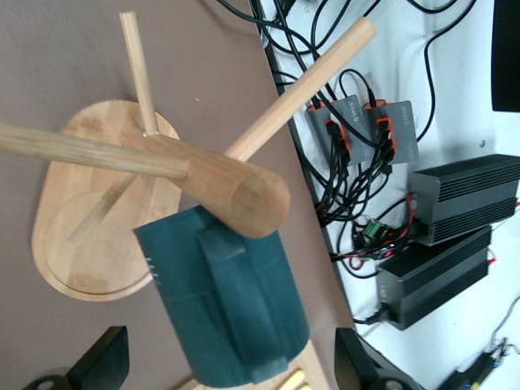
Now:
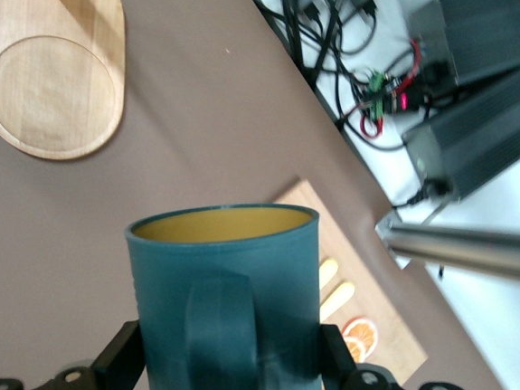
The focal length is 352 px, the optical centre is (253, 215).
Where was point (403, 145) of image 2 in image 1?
[375, 273]
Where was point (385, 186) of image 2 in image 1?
[352, 304]
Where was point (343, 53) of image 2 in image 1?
[354, 203]
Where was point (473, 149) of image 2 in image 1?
[424, 294]
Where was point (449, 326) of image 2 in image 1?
out of view
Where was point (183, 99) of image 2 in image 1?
hidden
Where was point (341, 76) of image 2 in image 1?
[349, 222]
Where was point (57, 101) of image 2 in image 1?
[107, 250]
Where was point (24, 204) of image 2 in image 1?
[58, 335]
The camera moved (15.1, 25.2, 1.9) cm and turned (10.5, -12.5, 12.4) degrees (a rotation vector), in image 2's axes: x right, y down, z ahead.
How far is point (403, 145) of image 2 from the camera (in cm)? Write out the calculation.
Same point in image 1: (375, 273)
Lens distortion: small
With the camera's turn undone = (375, 273) rotated by (-10.5, 12.5, -12.4) degrees = (497, 311)
Disparity in y = 311 - 145 = 166 px
Pixels from centre = 311 - 215 = 96 px
Depth = (focal length · move down - pixels from centre · move ahead) / disparity = (352 · 25.2 - 96 · 1.9) / 166 = (8870.4 - 182.4) / 166 = 8688 / 166 = 52.3 cm
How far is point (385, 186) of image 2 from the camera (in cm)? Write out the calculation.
Same point in image 1: (352, 304)
Lens distortion: small
With the camera's turn undone = (352, 304) rotated by (-10.5, 12.5, -12.4) degrees = (480, 353)
Disparity in y = 353 - 186 = 167 px
Pixels from centre = 353 - 215 = 138 px
Depth = (focal length · move down - pixels from centre · move ahead) / disparity = (352 · 25.2 - 138 · 1.9) / 167 = (8870.4 - 262.2) / 167 = 8608.2 / 167 = 51.5 cm
